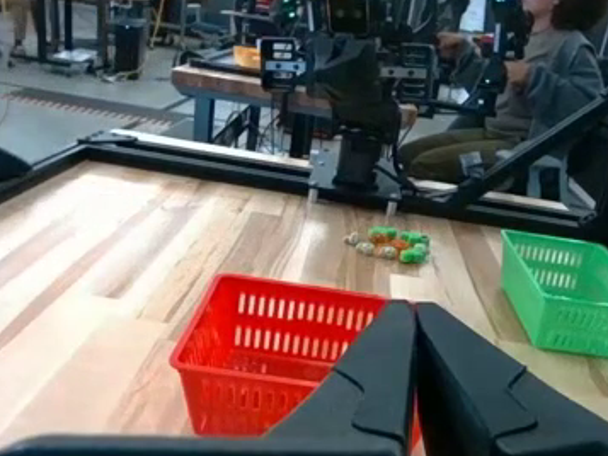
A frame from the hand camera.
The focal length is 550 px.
distance from camera to the spot at [390, 74]?
1) 1144 mm
2) 140 mm
3) 568 mm
4) 282 mm
-> 3
Could you work out the distance between the spot at [390, 74] and the spot at [304, 320]?
1) 297 mm
2) 147 mm
-> 1
in the picture how much farther away the spot at [33, 303] is than the spot at [266, 407]
1) 258 mm
2) 130 mm
-> 2
please estimate depth for the spot at [581, 68]
1) 1802 mm
2) 984 mm
-> 1
Okay, the spot at [304, 320] versus the spot at [305, 172]: which one's closer to the camera?
1) the spot at [305, 172]
2) the spot at [304, 320]
-> 2
Work out how far the spot at [569, 84] is from the spot at [266, 407].
1) 1846 mm
2) 7695 mm
3) 3769 mm
-> 1
Taking depth into account, what's the distance between the spot at [33, 303] and the spot at [581, 68]?
1) 3104 mm
2) 1888 mm
-> 2
